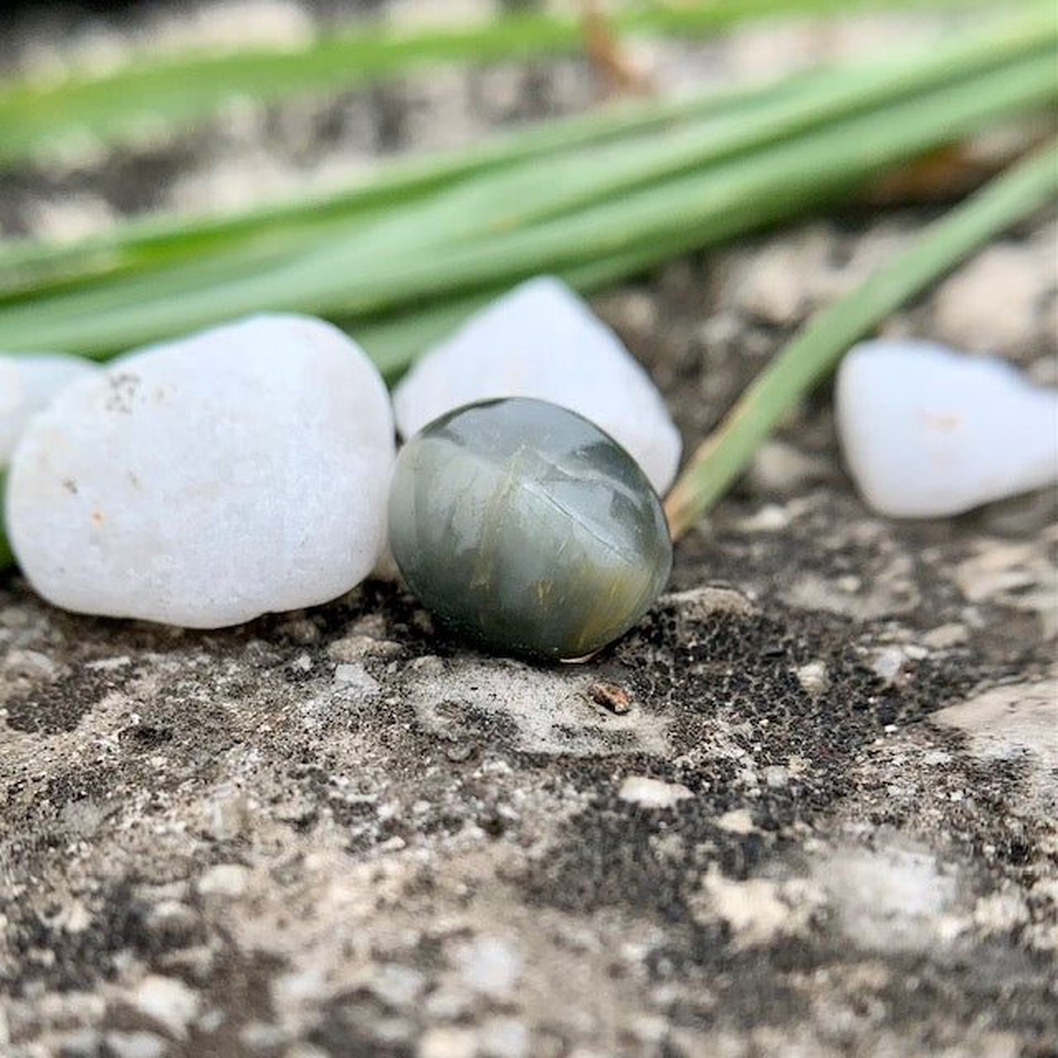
How far are the smooth white stone near x=546, y=369 and the point at x=953, y=435 from each other? In mm, please. Answer in JSON.
Answer:
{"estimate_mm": 23}
So how far away from us is the smooth white stone near x=546, y=369 in this picture? In mm, please. Answer in JSON.
Answer:
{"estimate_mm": 101}
Where along the depth axis is the greenish gray gemstone, counting from the camera? In mm, please. Answer in JSON.
Answer:
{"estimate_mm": 86}
What distance separates the point at x=633, y=832 from the camera? In mm, please. Answer in JSON.
Answer:
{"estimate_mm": 81}
